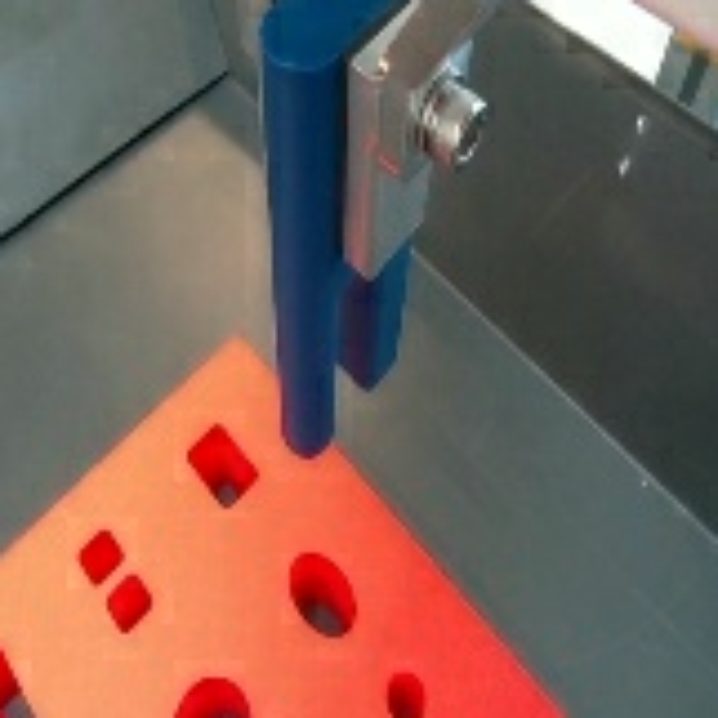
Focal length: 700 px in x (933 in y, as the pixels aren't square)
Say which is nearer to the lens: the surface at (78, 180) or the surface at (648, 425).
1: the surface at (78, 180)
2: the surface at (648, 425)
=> 2
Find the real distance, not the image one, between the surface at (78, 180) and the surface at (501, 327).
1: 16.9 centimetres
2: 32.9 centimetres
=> 2
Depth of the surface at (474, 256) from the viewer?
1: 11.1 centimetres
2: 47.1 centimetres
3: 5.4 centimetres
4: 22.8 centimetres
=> 2
